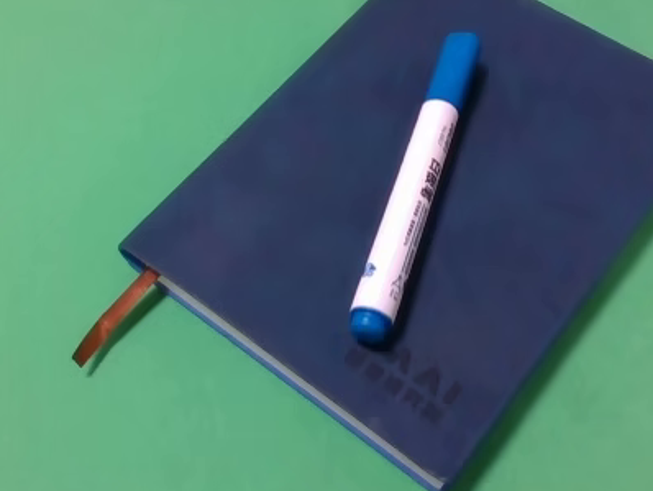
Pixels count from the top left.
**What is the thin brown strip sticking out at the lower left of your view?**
It is a ribbon bookmark.

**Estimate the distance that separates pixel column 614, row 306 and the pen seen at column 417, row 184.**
3.5 inches

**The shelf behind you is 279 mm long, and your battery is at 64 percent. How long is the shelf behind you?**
279 mm

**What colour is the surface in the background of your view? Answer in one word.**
Green

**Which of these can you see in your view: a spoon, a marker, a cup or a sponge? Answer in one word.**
Marker

